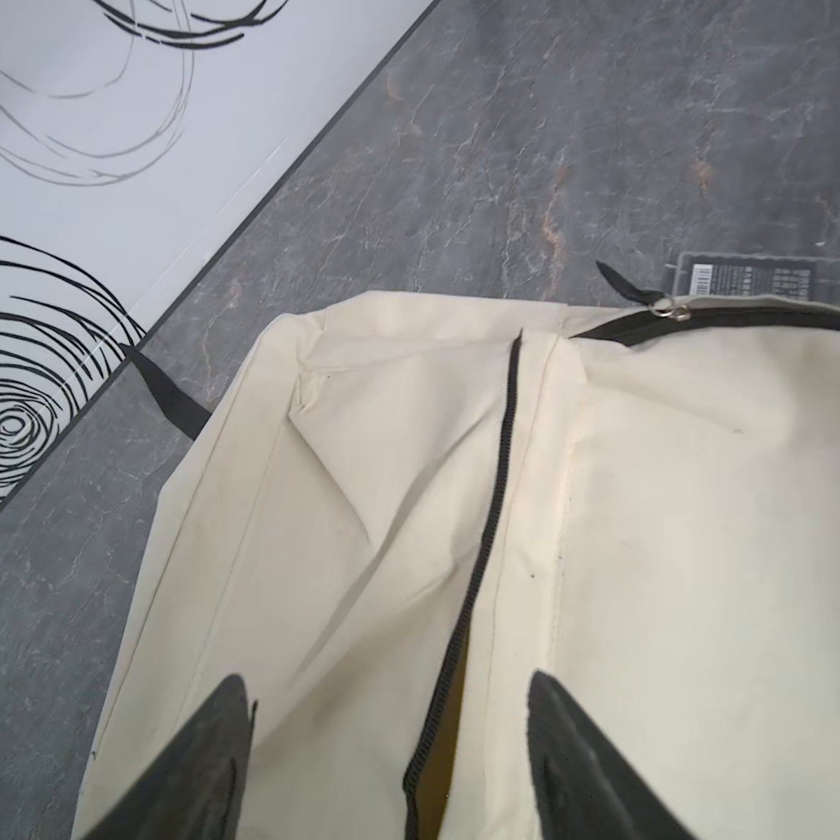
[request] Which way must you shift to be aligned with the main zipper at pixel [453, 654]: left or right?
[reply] right
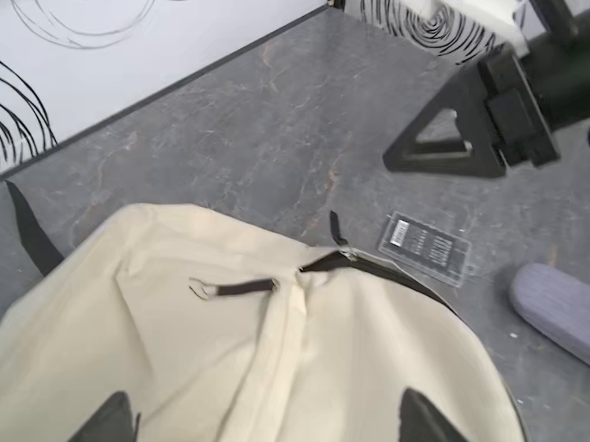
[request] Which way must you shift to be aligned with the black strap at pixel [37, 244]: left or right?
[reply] left
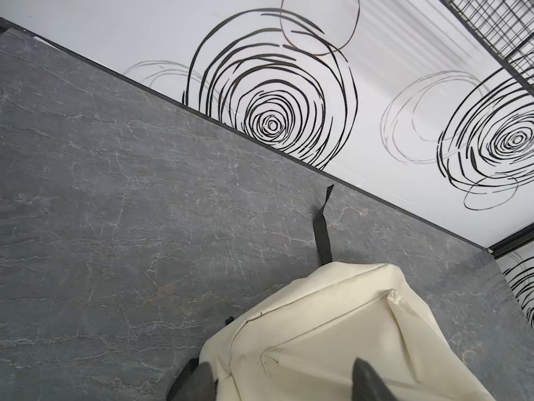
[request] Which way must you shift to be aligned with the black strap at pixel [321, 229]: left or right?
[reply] right
